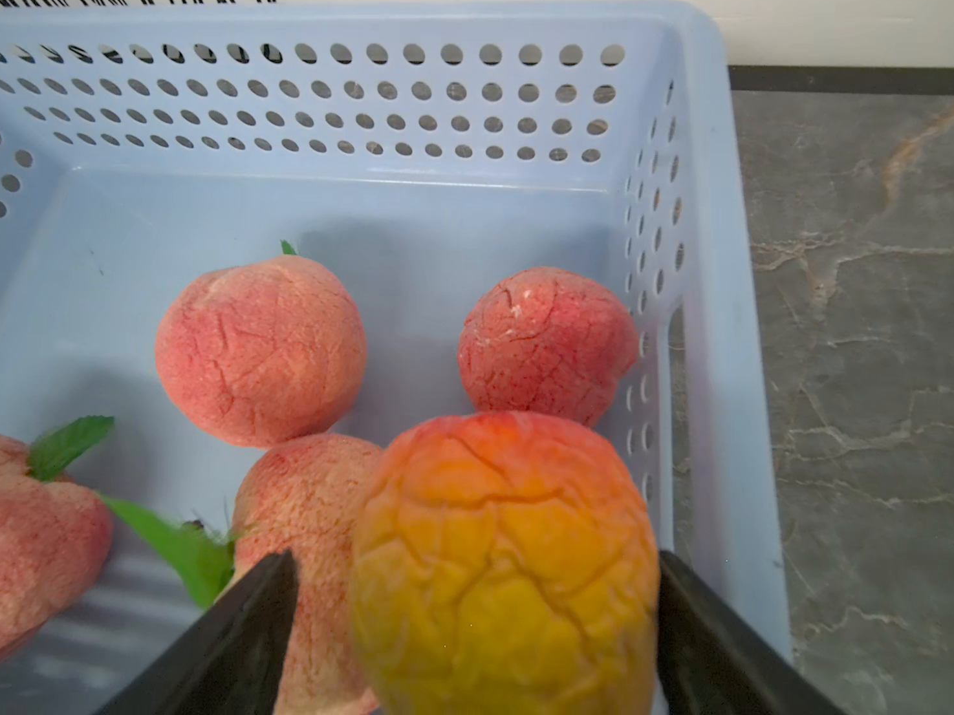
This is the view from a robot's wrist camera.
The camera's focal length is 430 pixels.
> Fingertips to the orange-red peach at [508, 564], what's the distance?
About 0.029 metres
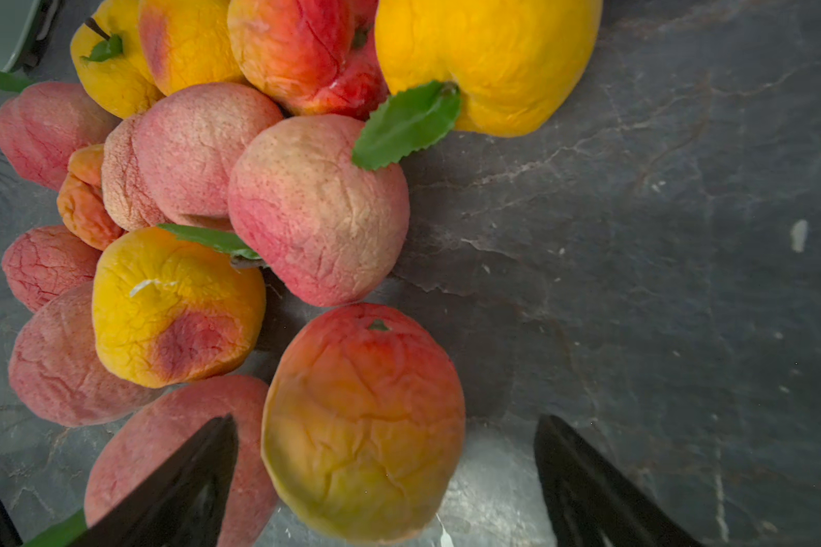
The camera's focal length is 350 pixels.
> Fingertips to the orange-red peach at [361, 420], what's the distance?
About 0.010 metres
